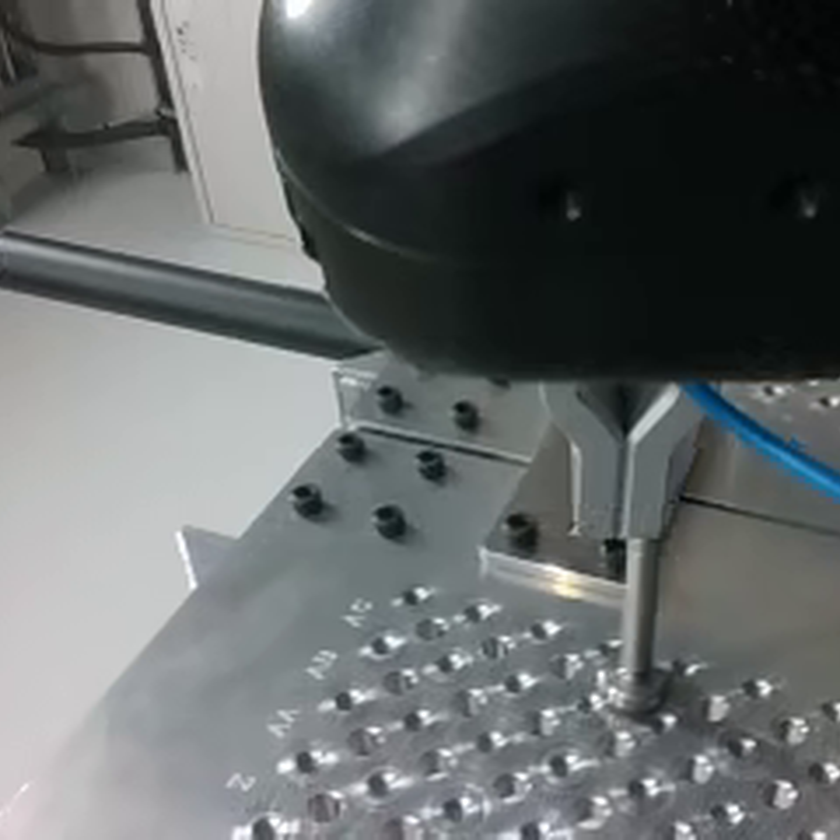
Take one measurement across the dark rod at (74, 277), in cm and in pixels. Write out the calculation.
Actual span ≈ 3.0 cm
Opposite edges: (69, 303), (82, 245)
Span in pixels = sqrt((82 - 69)^2 + (303 - 245)^2) = 59 px
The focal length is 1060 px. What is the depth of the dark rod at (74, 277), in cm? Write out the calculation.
Depth = focal length * actual span / span in pixels = 1060 * 3.0 / 59 = 53.9 cm
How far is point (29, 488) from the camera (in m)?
1.425
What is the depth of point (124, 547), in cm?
133.4
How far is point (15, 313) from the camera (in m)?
1.749
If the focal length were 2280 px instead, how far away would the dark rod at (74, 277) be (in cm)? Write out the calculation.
Depth = focal length * actual span / span in pixels = 2280 * 3.0 / 59 = 115.9 cm
